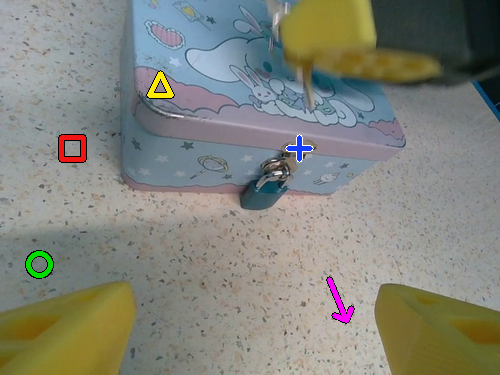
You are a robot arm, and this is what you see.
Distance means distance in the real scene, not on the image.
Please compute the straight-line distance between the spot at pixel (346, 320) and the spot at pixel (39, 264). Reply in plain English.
Looks like 7.3 inches.

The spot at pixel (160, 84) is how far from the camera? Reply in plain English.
Close to 5.1 inches.

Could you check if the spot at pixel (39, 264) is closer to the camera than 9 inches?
yes

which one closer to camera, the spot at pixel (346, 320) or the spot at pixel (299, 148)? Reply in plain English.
The nearer one is the spot at pixel (299, 148).

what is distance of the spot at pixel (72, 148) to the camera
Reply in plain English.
7.0 inches or so.

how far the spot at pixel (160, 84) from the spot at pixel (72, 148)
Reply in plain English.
Estimated: 3.3 inches.

